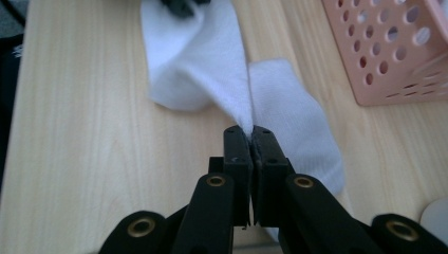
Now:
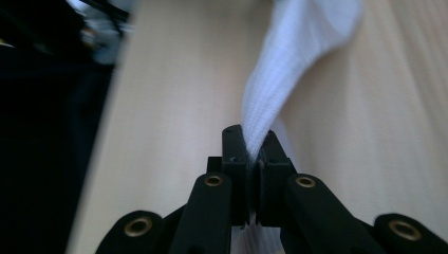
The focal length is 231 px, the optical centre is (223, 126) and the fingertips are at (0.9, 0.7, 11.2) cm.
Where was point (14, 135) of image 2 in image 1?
out of view
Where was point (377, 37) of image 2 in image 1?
[270, 20]
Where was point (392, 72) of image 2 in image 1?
[280, 48]
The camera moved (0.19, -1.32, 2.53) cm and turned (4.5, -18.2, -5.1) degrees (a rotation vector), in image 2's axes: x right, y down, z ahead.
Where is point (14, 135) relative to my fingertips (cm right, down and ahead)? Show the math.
In image 1: out of view, so can't triangulate
Depth ~ 21.0 cm
Right of the camera ~ -19.3 cm
Down from the camera ~ 0.8 cm
Offset = (right, down, depth) - fingertips = (-19.3, 0.8, 21.0) - (0.9, 0.7, 11.2) = (-20.2, 0.1, 9.8) cm
Between the fingers? no
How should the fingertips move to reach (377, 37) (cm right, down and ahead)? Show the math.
In image 1: (270, 20)
Lens distortion: small, but the parallax is too slight for a reliable depth
Depth ~ 17.3 cm
Right of the camera ~ 11.7 cm
Down from the camera ~ -6.8 cm
Offset = (right, down, depth) - fingertips = (11.7, -6.8, 17.3) - (0.9, 0.7, 11.2) = (10.8, -7.5, 6.1) cm
Between the fingers? no
